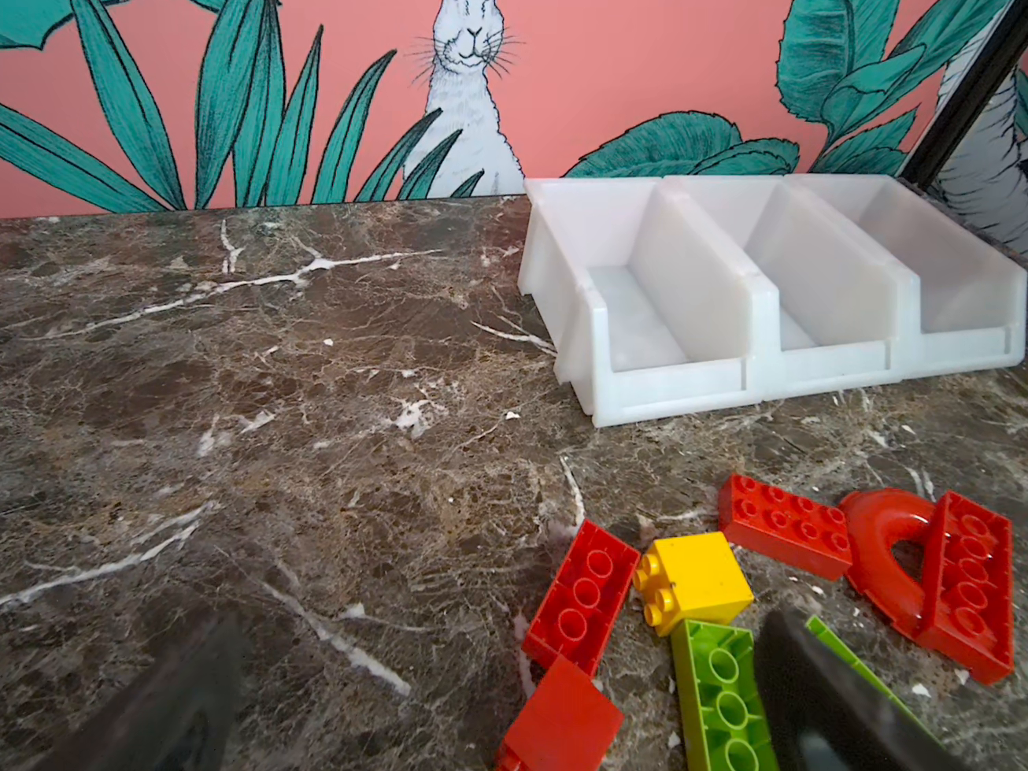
Jaw opening for the long red studded plastic brick near (793, 528)?
=> 1.4 in
What's the physical length of the yellow brick near (688, 578)?
=> 2.0 in
Can you see whether the yellow brick near (688, 578) or the long red studded plastic brick near (793, 528) is farther from the camera?
=> The long red studded plastic brick
